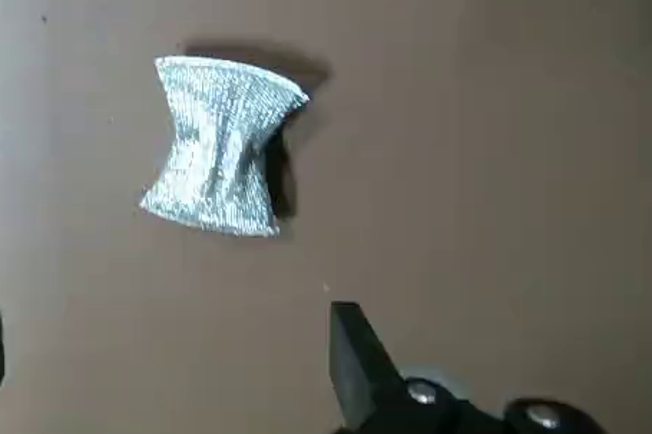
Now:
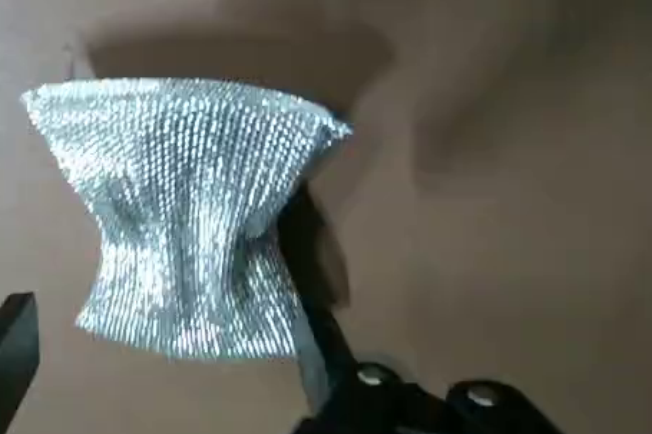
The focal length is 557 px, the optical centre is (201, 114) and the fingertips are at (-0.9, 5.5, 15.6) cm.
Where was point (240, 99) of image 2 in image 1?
[258, 75]
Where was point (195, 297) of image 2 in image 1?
[220, 180]
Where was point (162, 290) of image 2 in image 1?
[202, 175]
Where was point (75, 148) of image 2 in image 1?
[177, 89]
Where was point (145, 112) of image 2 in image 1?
[218, 73]
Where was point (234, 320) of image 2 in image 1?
[237, 200]
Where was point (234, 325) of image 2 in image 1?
[237, 204]
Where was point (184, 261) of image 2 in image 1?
[218, 157]
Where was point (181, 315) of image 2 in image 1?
[210, 191]
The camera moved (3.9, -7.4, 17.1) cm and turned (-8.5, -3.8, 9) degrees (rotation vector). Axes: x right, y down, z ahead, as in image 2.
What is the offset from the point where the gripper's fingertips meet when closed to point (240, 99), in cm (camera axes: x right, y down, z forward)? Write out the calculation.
In image 1: (258, 75)
Lens distortion: small
With the camera's turn undone = (258, 75) rotated by (8.5, 3.8, -9) degrees = (284, -22)
Disparity in y = -22 - 99 = -121 px
Pixels from centre = -22 - 114 = -136 px
Depth = (focal length * move down - pixels from centre * move ahead) / disparity = (557 * (-7.4) - (-136) * 17.1) / (-121) = (-4121.8 - (-2325.6)) / (-121) = -1796.2 / (-121) = 14.8 cm
Right of the camera = (x - centre x) * depth / focal length = (240 - 201) * 14.8 / 557 = 1.0 cm
Down from the camera = (y - centre y) * depth / focal length = (99 - 114) * 14.8 / 557 = -0.4 cm
Offset = (right, down, depth) - fingertips = (1.0, -0.4, 14.8) - (-0.9, 5.5, 15.6) = (1.9, -5.9, -0.8) cm
If I closed now, would that point be between the fingertips? no
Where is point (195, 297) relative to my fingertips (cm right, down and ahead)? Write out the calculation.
In image 1: (220, 180)
Lens distortion: small
With the camera's turn undone = (220, 180) rotated by (8.5, 3.8, -9) degrees = (260, 91)
Disparity in y = 91 - 297 = -206 px
Pixels from centre = 91 - 114 = -23 px
Depth = (focal length * move down - pixels from centre * move ahead) / disparity = (557 * (-7.4) - (-23) * 17.1) / (-206) = (-4121.8 - (-393.3)) / (-206) = -3728.5 / (-206) = 18.1 cm
Right of the camera = (x - centre x) * depth / focal length = (195 - 201) * 18.1 / 557 = -0.2 cm
Down from the camera = (y - centre y) * depth / focal length = (297 - 114) * 18.1 / 557 = 5.9 cm
Offset = (right, down, depth) - fingertips = (-0.2, 5.9, 18.1) - (-0.9, 5.5, 15.6) = (0.7, 0.4, 2.5) cm
If I closed now, would that point be between the fingertips? no
